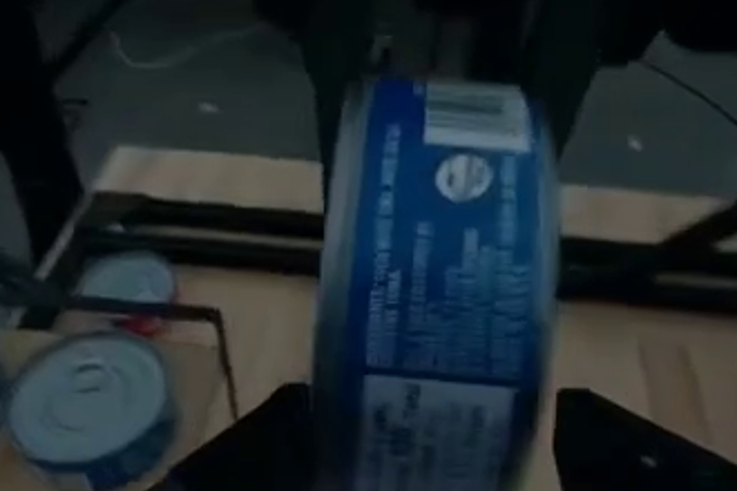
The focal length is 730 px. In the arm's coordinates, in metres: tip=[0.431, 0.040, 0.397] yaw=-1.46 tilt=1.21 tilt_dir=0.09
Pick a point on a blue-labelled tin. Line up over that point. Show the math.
Blue-labelled tin: at (445, 224)
Where the gripper would land: (449, 426)
Offset right in the image ≈ -0.001 m
Offset up in the image ≈ 0.016 m
Image right, in the arm's axes = (cos(yaw), sin(yaw)) = (cos(-1.46), sin(-1.46)) = (0.111, -0.994)
Image up, in the arm's axes = (-sin(yaw), cos(yaw)) = (0.994, 0.111)
Move = offset right × image right + offset up × image up = -0.001 × (0.111, -0.994) + 0.016 × (0.994, 0.111) = (0.016, 0.003) m
Goal = tip + move = (0.431, 0.040) + (0.016, 0.003) = (0.447, 0.043) m
Length of the move = √(0.016² + 0.003²) = 0.016 m
Lined up before moving (within 0.02 m)? 0.016 < 0.02, so yes
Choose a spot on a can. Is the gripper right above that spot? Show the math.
Can: at (92, 416)
Where the gripper would land: (449, 426)
Offset right in the image ≈ -0.151 m
Offset up in the image ≈ 0.169 m
Image right, in the arm's axes = (cos(yaw), sin(yaw)) = (cos(-1.46), sin(-1.46)) = (0.111, -0.994)
Image up, in the arm's axes = (-sin(yaw), cos(yaw)) = (0.994, 0.111)
Move = offset right × image right + offset up × image up = -0.151 × (0.111, -0.994) + 0.169 × (0.994, 0.111) = (0.151, 0.169) m
Goal = tip + move = (0.431, 0.040) + (0.151, 0.169) = (0.582, 0.209) m
Length of the move = √(0.151² + 0.169²) = 0.227 m
Lined up (within 0.02 m)? 0.227 ≥ 0.02, so no
